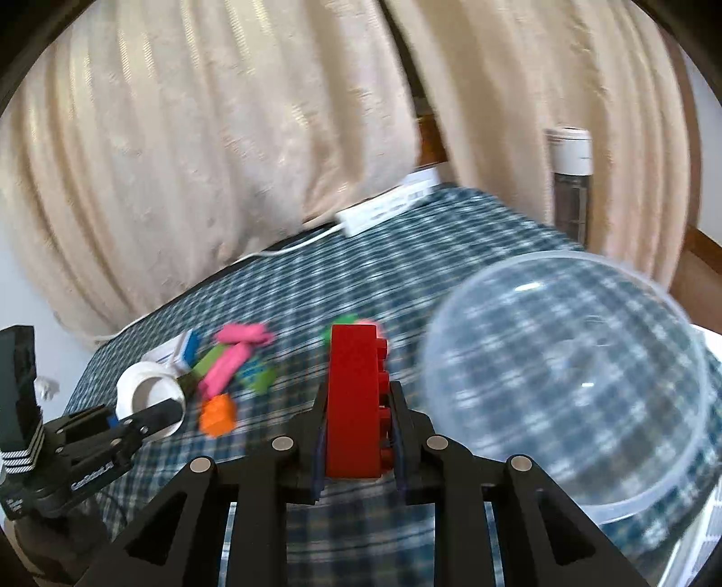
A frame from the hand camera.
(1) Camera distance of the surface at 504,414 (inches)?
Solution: 6 inches.
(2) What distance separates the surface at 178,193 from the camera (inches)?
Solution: 18 inches.
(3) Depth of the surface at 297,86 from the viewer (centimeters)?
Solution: Roughly 38 centimeters.
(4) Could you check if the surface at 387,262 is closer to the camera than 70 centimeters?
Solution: yes
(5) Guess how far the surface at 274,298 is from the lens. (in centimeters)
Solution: The surface at 274,298 sits about 39 centimeters away.
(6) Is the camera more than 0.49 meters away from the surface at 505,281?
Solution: no
